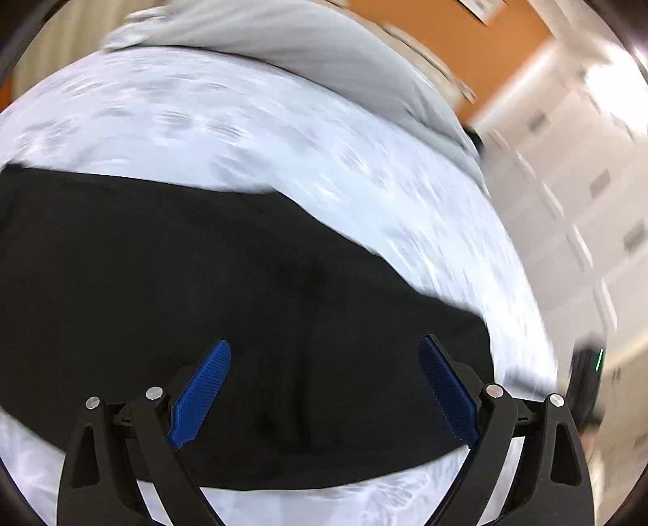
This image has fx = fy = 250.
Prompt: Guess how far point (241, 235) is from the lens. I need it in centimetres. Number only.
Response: 18.6

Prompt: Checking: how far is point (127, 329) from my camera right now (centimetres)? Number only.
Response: 11.4

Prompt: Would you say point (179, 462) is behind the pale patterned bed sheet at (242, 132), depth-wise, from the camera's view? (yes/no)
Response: No.

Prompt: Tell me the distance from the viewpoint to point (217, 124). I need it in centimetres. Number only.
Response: 27.2

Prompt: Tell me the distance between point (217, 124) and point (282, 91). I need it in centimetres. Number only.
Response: 26.8

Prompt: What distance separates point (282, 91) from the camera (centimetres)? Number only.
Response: 44.3

